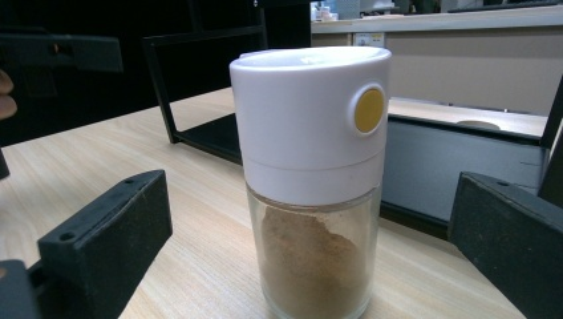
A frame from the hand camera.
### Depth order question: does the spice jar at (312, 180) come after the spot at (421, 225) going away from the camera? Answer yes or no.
no

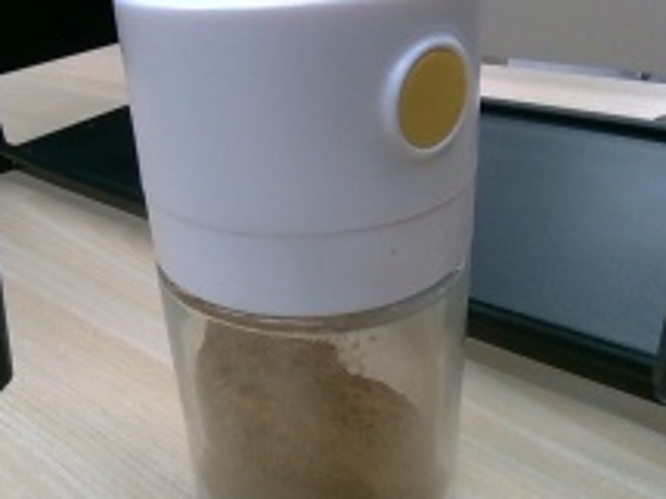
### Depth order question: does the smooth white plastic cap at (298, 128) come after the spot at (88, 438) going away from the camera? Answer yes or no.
no

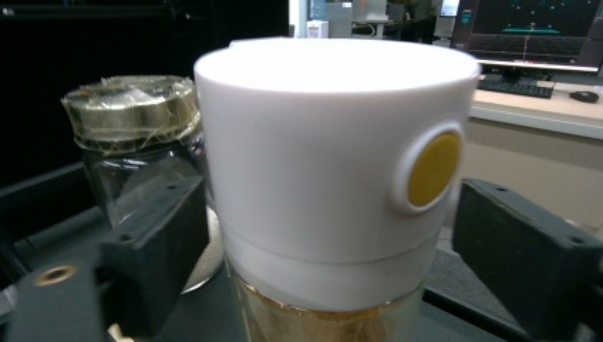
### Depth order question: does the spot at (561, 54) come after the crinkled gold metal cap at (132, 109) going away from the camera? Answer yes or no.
yes

